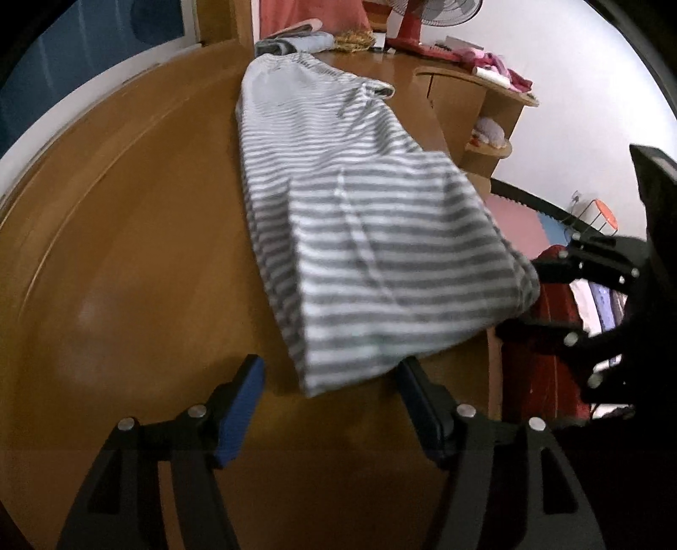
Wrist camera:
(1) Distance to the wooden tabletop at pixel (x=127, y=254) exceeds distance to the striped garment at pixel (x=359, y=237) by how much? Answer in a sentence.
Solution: The depth offset of the wooden tabletop at pixel (x=127, y=254) relative to the striped garment at pixel (x=359, y=237) is 1.4 in.
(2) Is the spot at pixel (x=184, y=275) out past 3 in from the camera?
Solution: Yep.
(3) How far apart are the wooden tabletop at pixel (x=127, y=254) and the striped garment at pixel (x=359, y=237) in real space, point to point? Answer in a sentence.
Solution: In the real scene, the wooden tabletop at pixel (x=127, y=254) and the striped garment at pixel (x=359, y=237) are separated by 7.5 in, point to point.
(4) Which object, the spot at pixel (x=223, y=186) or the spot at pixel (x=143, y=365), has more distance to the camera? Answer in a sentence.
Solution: For the spot at pixel (x=223, y=186) versus the spot at pixel (x=143, y=365), the deeper object is the spot at pixel (x=223, y=186).
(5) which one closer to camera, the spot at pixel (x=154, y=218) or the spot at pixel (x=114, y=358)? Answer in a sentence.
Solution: Of the two, the spot at pixel (x=154, y=218) and the spot at pixel (x=114, y=358), the one nearest the camera is the spot at pixel (x=114, y=358).
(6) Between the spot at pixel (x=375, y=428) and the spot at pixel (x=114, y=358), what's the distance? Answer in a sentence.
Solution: The distance separating the spot at pixel (x=375, y=428) and the spot at pixel (x=114, y=358) is roughly 6.9 in.
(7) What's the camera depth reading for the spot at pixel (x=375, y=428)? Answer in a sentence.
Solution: From the look of it, the spot at pixel (x=375, y=428) is 4.6 in from the camera.
